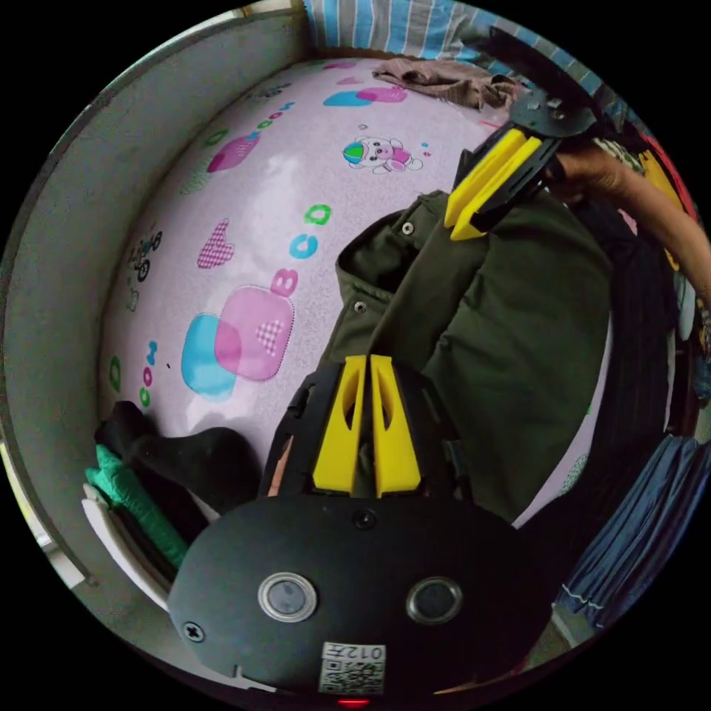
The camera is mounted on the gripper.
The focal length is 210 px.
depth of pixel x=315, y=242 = 27.9 cm
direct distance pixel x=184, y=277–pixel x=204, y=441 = 30.6 cm
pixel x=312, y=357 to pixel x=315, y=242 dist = 17.4 cm
